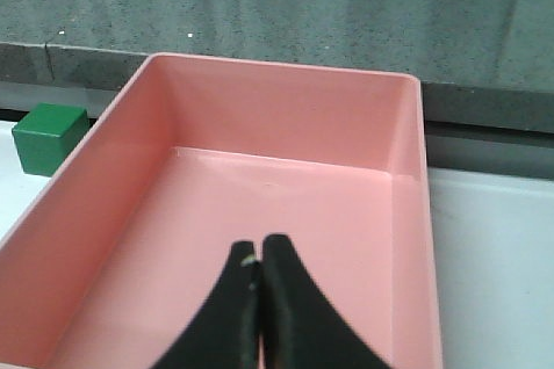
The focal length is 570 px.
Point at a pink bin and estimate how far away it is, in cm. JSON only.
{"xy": [215, 151], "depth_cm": 55.8}
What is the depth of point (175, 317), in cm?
39.8
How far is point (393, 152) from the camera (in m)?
0.525
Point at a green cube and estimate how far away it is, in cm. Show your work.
Location: (52, 128)
Edges: (22, 164), (68, 107)
Span in the image = √((68 − 22)² + (164 − 107)²) = 73 px
Actual span ≈ 6.5 cm
Depth = focal length × actual span / span in the image = 570 × 6.5 / 73 = 50.8 cm
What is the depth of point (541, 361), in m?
0.379
